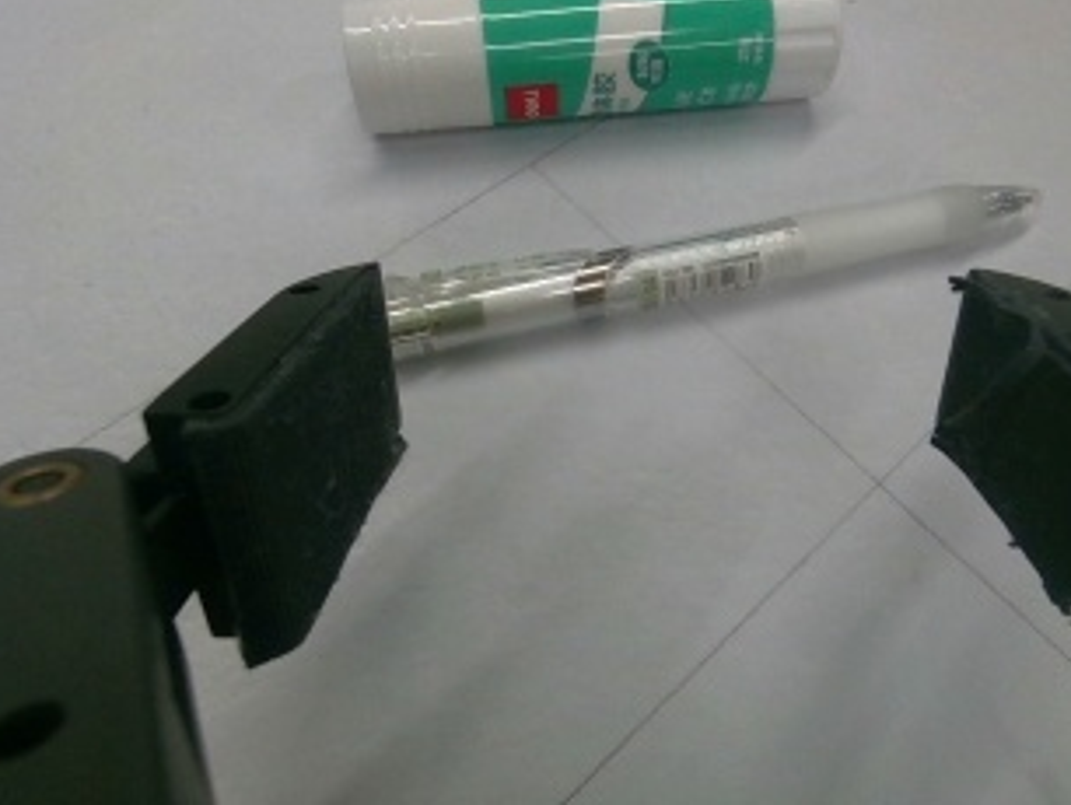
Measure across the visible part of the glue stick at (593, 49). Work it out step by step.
Real span ≈ 9.5 cm
Edge pixels: (349, 65), (838, 34)
Span in the image = √((838 − 349)² + (65 − 34)²) = 490 px
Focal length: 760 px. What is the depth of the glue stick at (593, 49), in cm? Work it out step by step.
Depth = focal length × real span ÷ span in the image = 760 × 9.5 ÷ 490 = 14.7 cm
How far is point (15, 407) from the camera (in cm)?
12.6
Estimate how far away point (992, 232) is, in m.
0.15
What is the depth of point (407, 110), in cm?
14.7
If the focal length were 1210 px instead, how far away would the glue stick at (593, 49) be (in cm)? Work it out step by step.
Depth = focal length × real span ÷ span in the image = 1210 × 9.5 ÷ 490 = 23.5 cm
